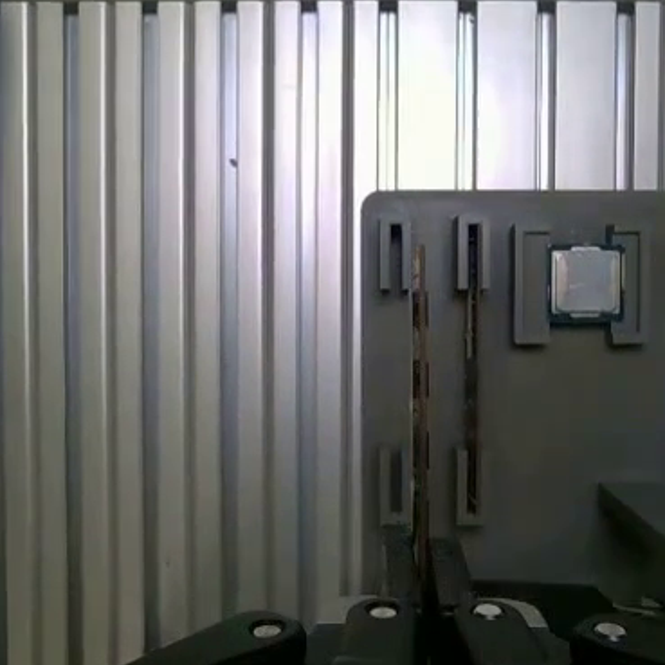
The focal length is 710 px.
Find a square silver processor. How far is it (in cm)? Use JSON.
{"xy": [586, 273], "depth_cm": 33.4}
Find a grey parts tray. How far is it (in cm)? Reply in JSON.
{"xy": [577, 404], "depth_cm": 34.8}
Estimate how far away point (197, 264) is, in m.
0.36
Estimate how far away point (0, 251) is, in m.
0.36
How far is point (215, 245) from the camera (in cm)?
35.5
